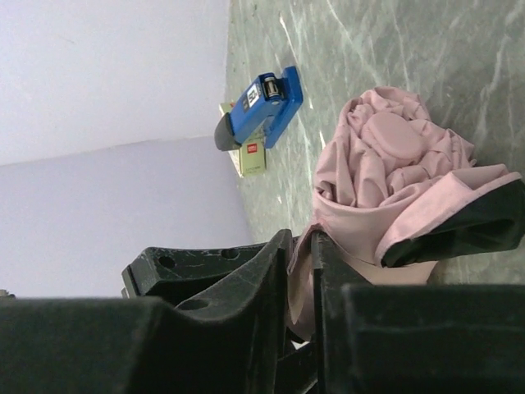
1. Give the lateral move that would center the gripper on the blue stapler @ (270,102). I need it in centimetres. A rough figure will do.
Probably 3 centimetres to the left.
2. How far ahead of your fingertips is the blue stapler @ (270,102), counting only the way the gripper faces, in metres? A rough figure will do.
About 0.16 metres.
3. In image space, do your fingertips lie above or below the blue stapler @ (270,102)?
In the shot, the fingertips are below the blue stapler @ (270,102).
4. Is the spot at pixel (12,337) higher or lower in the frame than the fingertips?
The spot at pixel (12,337) is lower in the frame.
